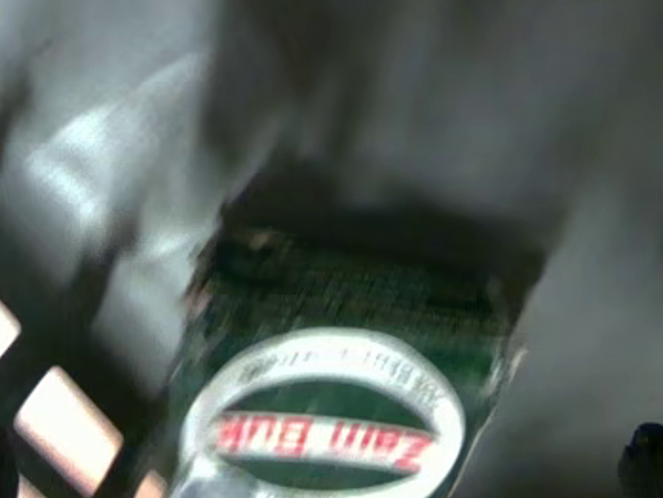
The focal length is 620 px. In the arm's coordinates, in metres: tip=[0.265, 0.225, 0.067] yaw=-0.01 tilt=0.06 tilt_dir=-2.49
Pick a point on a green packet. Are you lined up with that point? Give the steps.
Green packet: pixel (352, 352)
Spot straight below the gripper: (311, 378)
Offset right in the picture ≈ 0.007 m
Offset up in the picture ≈ 0.005 m
Picture right, in the arm's axes = (cos(yaw), sin(yaw)) = (cos(-0.01), sin(-0.01)) = (1.000, -0.010)
Picture up, in the arm's axes = (-sin(yaw), cos(yaw)) = (0.010, 1.000)
Move = offset right · picture right + offset up · picture up = 0.007 · (1.000, -0.010) + 0.005 · (0.010, 1.000) = (0.007, 0.005) m
Target = tip + move = (0.265, 0.225) + (0.007, 0.005) = (0.272, 0.230) m
Length of the move = √(0.007² + 0.005²) = 0.009 m
Lined up (within 0.02 m)? 0.009 < 0.02, so yes
